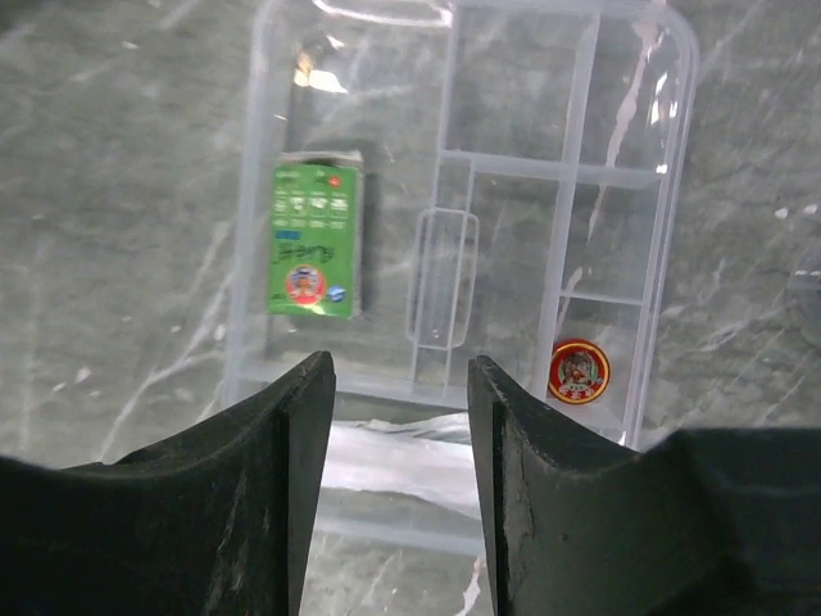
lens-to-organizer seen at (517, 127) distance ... 201 millimetres
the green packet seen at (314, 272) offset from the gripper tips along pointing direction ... 46 millimetres
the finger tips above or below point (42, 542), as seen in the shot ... above
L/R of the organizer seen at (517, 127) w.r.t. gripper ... right
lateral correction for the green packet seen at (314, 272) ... left 36 millimetres
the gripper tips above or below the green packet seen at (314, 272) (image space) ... below
